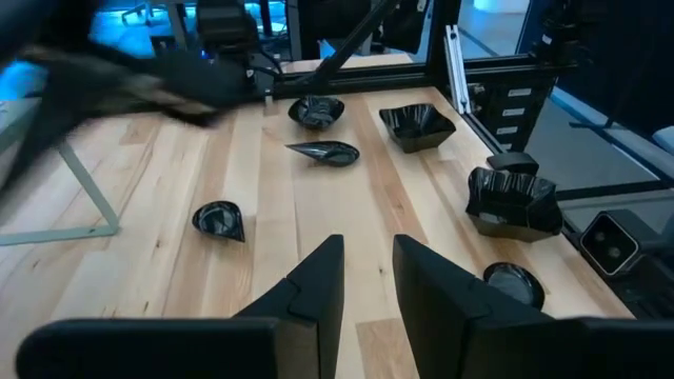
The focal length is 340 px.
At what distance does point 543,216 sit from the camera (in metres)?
0.342

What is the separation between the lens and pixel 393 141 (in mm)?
494

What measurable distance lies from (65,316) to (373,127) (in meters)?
0.429

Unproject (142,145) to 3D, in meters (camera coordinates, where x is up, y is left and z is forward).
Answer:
(0.071, 0.295, 0.508)

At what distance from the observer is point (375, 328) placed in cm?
28.1

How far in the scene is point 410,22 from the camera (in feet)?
7.069

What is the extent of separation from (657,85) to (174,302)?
2.555 metres

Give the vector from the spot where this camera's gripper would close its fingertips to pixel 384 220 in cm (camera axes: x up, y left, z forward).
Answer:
(-1.2, -4.0, 26.7)

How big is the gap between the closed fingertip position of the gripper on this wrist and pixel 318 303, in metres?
0.048

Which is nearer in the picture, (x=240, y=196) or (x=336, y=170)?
(x=240, y=196)

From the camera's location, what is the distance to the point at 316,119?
51.1 cm

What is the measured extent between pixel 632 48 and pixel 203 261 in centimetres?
263.0

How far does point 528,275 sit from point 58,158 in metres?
0.617

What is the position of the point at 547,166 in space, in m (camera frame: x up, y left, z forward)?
(0.142, -1.140, 1.858)

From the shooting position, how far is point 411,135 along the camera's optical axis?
1.607 feet

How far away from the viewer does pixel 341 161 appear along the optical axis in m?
0.451

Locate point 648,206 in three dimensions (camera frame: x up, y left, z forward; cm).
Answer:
(-6.7, -146.5, 159.9)

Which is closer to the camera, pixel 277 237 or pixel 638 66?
pixel 277 237

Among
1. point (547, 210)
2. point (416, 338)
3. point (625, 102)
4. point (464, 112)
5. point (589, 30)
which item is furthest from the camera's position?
point (625, 102)

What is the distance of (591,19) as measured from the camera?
595 mm

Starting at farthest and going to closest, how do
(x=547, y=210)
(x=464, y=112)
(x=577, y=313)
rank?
1. (x=464, y=112)
2. (x=547, y=210)
3. (x=577, y=313)

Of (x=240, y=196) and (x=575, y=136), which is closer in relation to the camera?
(x=240, y=196)

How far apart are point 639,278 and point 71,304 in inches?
19.61

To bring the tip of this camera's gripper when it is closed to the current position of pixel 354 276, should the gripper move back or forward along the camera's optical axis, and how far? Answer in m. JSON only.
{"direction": "forward", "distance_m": 0.212}

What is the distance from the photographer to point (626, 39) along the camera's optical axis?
2001mm

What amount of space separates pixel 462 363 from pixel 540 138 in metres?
2.384

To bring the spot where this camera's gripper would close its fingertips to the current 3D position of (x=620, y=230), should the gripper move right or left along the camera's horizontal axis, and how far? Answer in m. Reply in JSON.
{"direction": "right", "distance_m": 0.231}
